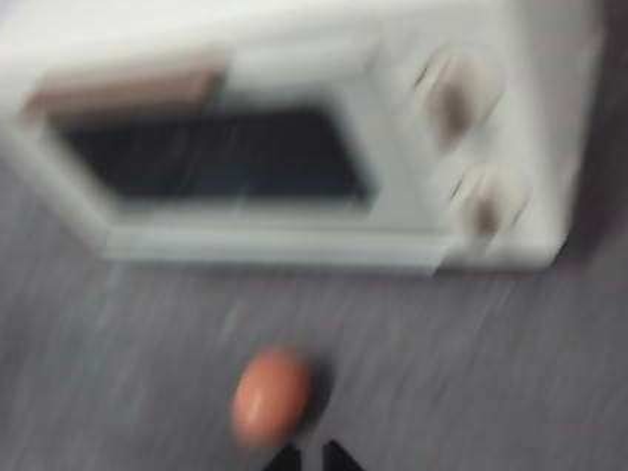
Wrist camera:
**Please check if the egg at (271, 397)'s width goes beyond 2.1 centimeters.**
yes

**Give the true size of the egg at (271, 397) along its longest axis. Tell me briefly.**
Roughly 6.1 centimeters at its longest.

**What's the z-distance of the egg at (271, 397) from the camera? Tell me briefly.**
38.3 centimeters, roughly.

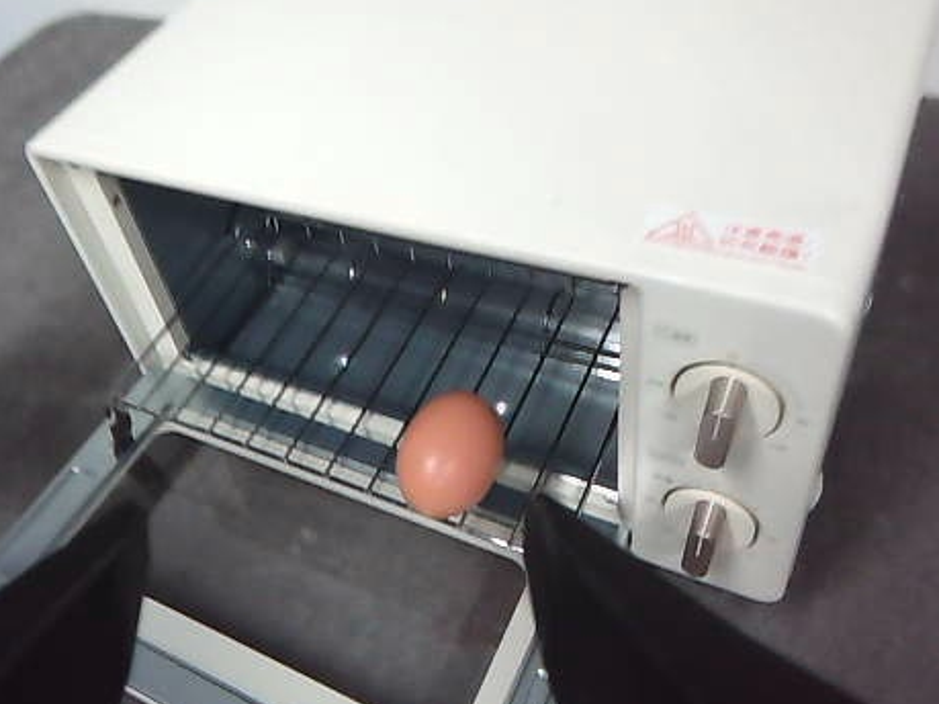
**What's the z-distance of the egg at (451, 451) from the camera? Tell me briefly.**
39.9 centimeters, roughly.

